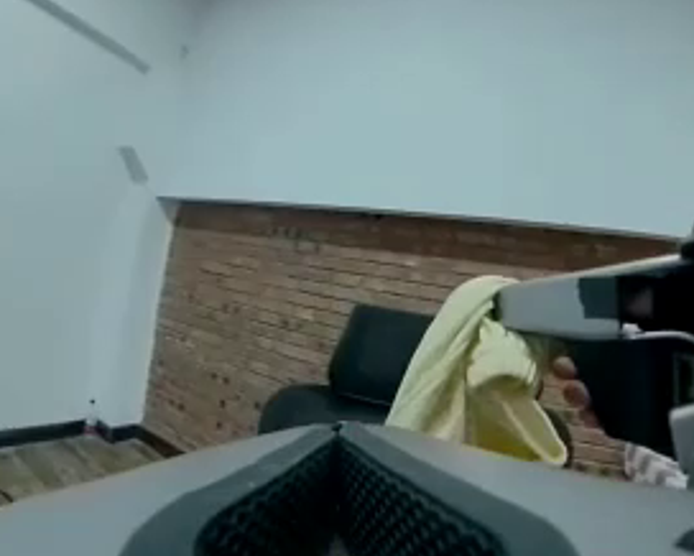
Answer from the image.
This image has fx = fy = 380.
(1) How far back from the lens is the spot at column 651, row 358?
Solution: Roughly 15 cm.
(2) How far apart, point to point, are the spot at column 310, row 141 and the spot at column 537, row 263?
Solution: Roughly 99 cm.
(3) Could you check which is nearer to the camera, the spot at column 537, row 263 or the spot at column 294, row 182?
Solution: The spot at column 537, row 263.
